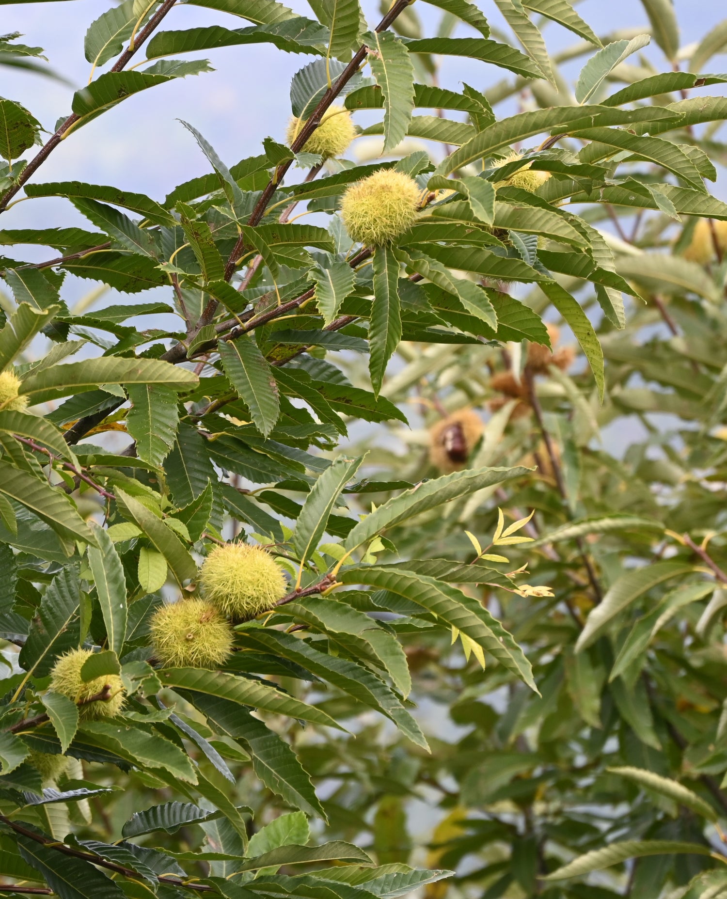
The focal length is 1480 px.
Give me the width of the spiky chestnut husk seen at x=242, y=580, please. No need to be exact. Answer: 6 cm
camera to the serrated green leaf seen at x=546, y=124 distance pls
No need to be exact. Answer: 104 cm
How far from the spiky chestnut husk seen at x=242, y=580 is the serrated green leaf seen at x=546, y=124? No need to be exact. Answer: 38 cm
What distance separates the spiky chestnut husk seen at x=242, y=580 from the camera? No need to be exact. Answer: 103 cm
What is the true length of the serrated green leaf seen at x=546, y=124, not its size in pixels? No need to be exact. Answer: 17 cm
